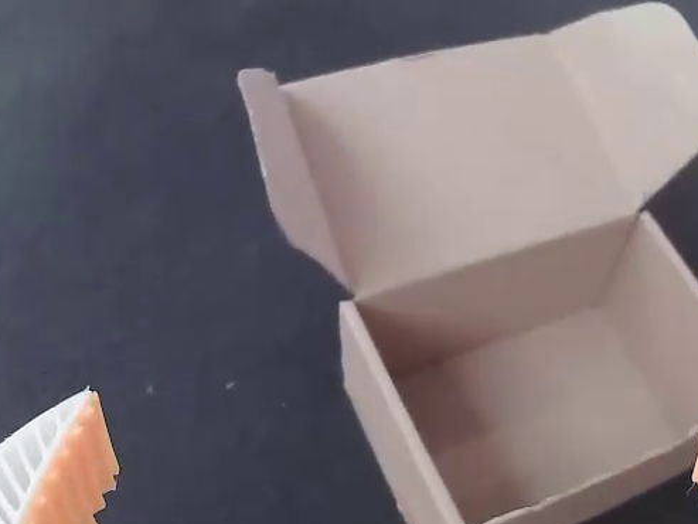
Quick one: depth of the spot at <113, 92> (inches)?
23.6

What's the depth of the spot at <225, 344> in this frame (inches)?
17.7

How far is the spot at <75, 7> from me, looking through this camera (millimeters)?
687

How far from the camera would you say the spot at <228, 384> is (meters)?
0.434

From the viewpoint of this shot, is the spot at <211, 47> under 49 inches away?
yes

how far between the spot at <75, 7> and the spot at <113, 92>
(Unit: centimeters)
16.5

